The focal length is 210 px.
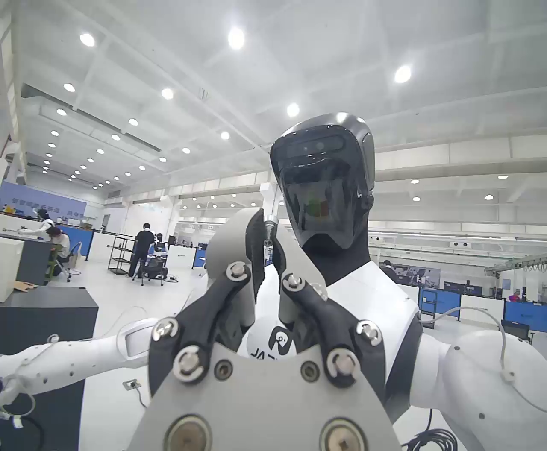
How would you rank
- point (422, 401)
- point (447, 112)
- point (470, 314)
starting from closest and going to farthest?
point (422, 401) → point (447, 112) → point (470, 314)

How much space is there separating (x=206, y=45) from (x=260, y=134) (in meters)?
2.393

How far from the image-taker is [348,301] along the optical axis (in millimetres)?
281

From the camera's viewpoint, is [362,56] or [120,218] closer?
[362,56]

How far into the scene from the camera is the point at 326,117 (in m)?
0.296

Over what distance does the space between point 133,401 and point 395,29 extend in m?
5.618

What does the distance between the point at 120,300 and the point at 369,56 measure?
6.154 meters

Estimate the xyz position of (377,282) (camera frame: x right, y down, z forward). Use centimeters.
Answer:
(17.0, 8.4, 30.8)

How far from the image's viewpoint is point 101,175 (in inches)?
295.26

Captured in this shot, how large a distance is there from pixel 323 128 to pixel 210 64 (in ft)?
16.601

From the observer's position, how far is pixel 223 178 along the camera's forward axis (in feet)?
26.163

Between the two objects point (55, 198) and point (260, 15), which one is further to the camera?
point (55, 198)

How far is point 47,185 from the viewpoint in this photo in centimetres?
639.8

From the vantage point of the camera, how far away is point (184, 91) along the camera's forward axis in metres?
4.599

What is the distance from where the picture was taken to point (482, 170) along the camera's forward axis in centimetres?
445.9

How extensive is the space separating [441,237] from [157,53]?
364.60 inches

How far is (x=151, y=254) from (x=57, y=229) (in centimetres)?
219.9

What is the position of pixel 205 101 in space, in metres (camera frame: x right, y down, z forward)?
(-1.485, -3.066, 4.843)

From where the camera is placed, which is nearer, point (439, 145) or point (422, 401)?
point (422, 401)

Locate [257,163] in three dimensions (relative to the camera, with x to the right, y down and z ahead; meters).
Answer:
(-0.296, -2.202, 6.998)

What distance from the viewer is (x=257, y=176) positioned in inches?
291.36

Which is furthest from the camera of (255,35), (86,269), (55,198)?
(55,198)

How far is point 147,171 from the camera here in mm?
7697
